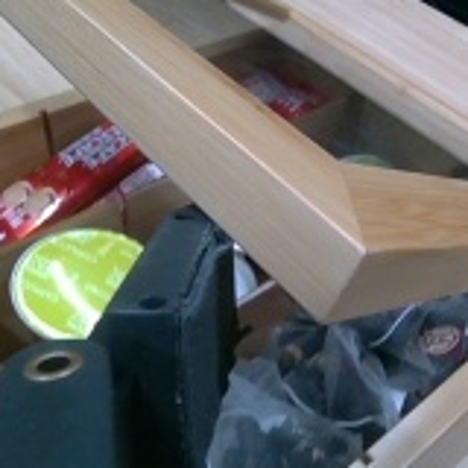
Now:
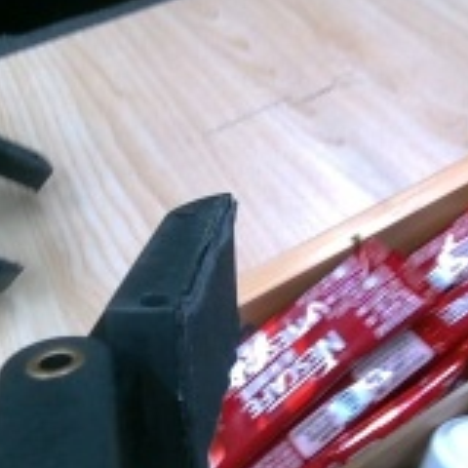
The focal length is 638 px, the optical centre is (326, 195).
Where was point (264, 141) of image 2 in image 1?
hidden
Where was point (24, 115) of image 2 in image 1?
out of view
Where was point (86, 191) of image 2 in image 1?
out of view
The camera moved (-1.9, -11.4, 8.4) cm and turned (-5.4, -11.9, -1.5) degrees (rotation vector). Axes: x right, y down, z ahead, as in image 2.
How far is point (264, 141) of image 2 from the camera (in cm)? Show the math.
Same point in image 1: hidden, so can't triangulate
Depth ≈ 38.6 cm
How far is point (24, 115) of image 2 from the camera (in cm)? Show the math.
Same point in image 1: out of view, so can't triangulate
Depth ≈ 40.4 cm
